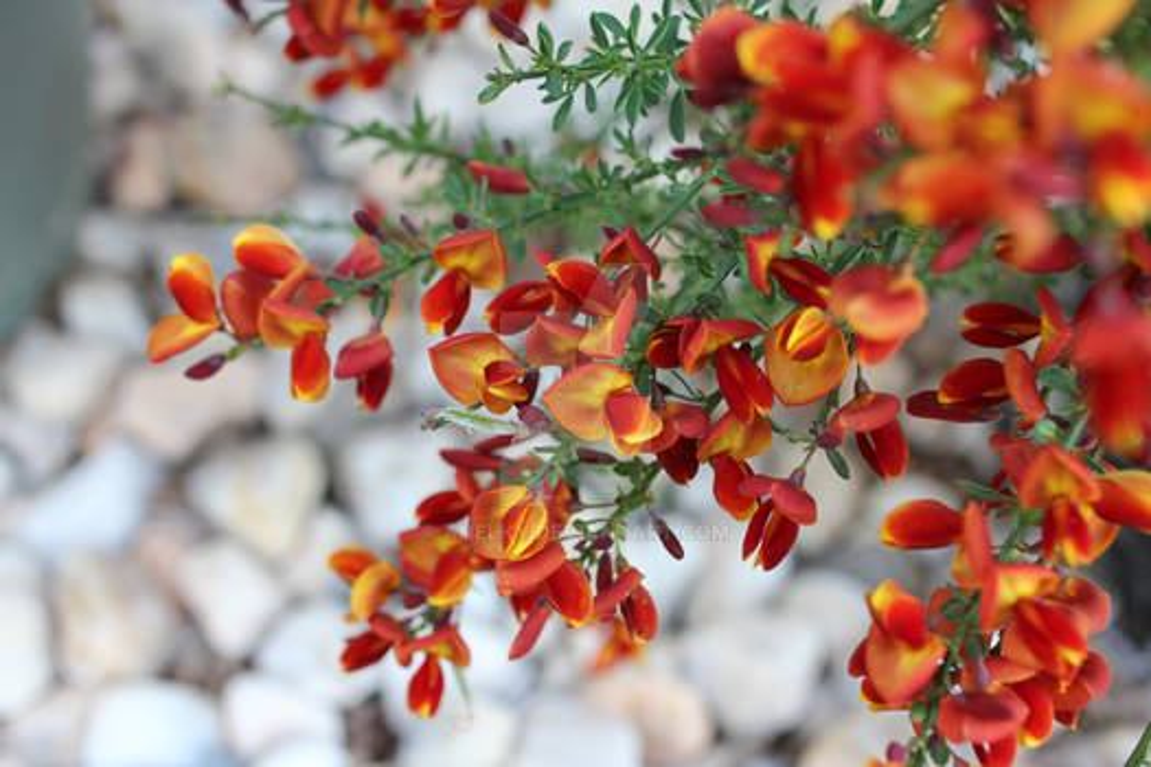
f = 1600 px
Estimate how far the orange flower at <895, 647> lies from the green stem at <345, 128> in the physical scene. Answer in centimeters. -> Approx. 18.5 cm.
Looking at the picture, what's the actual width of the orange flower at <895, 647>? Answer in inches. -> Approx. 0.6 in.
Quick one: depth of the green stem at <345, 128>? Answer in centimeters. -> Approx. 38.2 cm.
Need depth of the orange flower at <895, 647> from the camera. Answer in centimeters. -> Approx. 27.7 cm.
